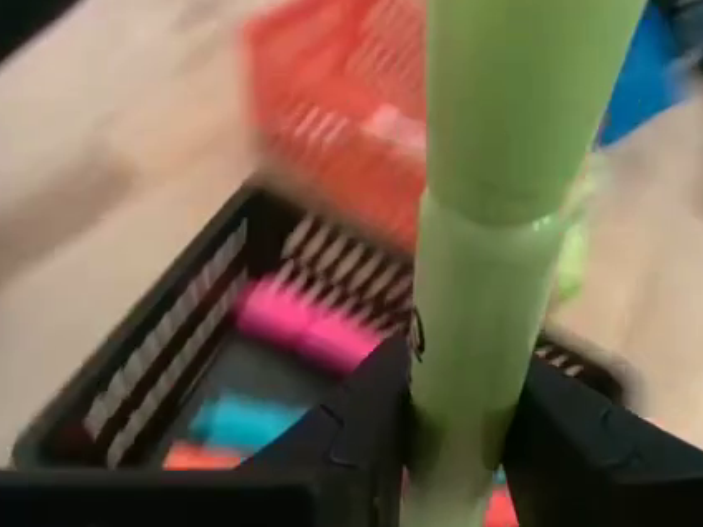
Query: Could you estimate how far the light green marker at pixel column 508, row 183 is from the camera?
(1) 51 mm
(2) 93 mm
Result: (1)
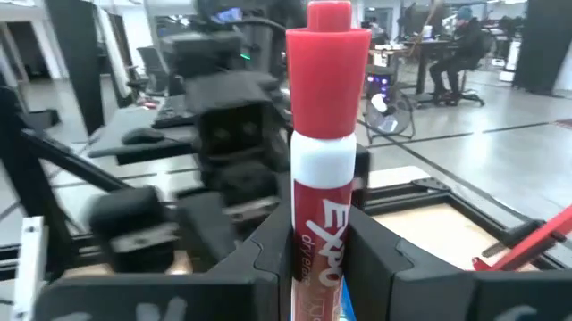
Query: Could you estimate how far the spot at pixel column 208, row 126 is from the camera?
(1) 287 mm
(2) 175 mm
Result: (2)
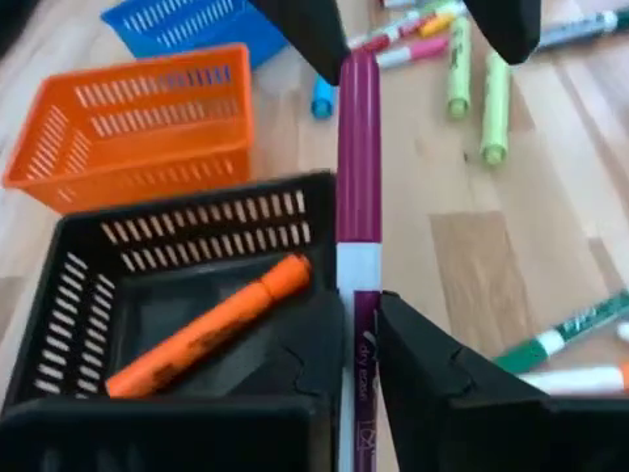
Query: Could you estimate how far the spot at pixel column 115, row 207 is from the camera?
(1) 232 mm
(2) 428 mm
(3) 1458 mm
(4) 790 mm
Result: (1)
